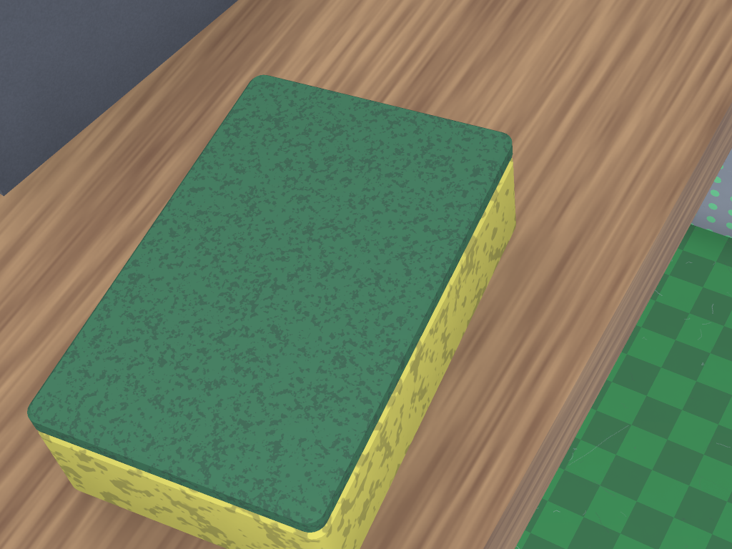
[request] How far does the sponge seen at column 284, row 320 sit from the surface at column 456, row 259, in cm?
[reply] They're about 4.1cm apart.
[request] The sponge seen at column 284, row 320 further away than the surface at column 607, row 16?
[reply] no
[request] Can you tell me which is farther away, the surface at column 47, row 11 or the surface at column 427, row 266?
[reply] Looks like the surface at column 47, row 11.
[request] depth from camera for the surface at column 279, row 386
[cm]
[reply] 26.9cm.
[request] Now find how far the surface at column 607, row 16 is from the surface at column 47, row 11. [cm]
[reply] I get 15.9cm.
[request] Does the gap between the lens and the surface at column 456, row 259 exceed 14cm?
[reply] yes
[request] How far off is the surface at column 31, row 394 from whoever took this picture, in cm?
[reply] Looks like 31.8cm.
